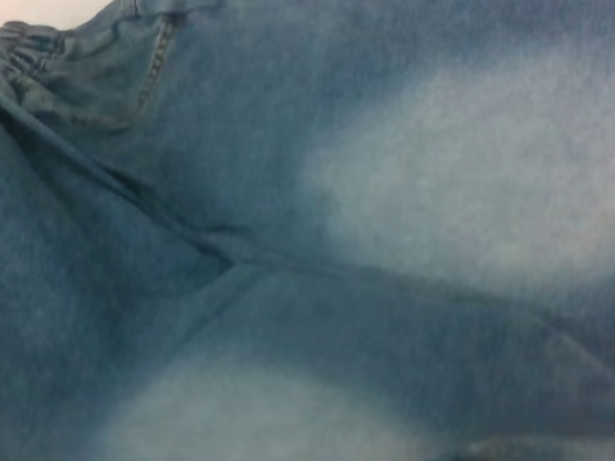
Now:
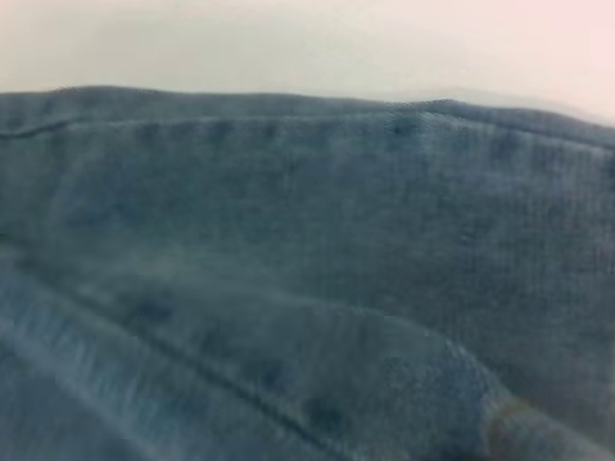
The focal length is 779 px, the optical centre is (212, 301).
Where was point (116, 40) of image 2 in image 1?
out of view
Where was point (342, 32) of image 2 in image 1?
out of view
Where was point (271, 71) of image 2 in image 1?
out of view
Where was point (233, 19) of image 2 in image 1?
out of view
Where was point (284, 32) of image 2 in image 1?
out of view
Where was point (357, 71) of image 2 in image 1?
out of view
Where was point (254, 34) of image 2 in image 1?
out of view
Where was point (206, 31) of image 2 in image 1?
out of view
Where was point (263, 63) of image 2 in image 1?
out of view
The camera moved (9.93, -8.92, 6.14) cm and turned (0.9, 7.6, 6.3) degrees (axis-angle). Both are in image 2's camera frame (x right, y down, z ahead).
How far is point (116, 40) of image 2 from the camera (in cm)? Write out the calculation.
In image 1: out of view, so can't triangulate
Depth by eye ≈ 36.2 cm
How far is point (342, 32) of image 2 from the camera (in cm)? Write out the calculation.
In image 1: out of view, so can't triangulate
Depth by eye ≈ 30.6 cm
